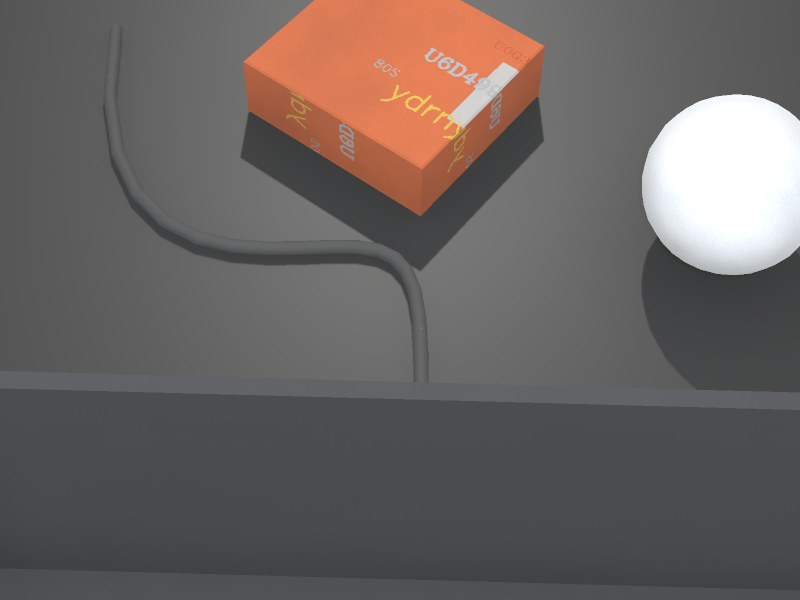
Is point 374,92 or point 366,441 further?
point 374,92

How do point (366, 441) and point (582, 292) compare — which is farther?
point (582, 292)

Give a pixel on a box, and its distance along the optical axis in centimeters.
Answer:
(395, 88), 58.0 centimeters

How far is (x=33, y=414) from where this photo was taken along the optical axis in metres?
0.407

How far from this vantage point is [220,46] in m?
0.633

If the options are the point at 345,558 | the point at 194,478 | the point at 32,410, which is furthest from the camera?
the point at 345,558

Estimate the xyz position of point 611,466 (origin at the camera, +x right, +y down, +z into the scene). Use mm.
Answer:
(61, 48, 424)

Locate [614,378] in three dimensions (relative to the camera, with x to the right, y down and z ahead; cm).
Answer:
(7.8, 2.9, 54.1)

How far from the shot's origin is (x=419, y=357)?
0.539 meters

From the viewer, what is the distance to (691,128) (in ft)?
1.740

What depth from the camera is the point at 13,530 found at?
46.9cm

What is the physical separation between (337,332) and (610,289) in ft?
0.346

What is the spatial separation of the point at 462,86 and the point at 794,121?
12.8 cm

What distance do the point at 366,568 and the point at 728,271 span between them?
6.84 inches

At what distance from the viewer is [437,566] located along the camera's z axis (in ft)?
1.585

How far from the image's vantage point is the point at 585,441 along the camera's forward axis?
412 millimetres

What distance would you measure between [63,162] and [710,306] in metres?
0.262

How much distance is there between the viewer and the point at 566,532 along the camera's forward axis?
0.460 m
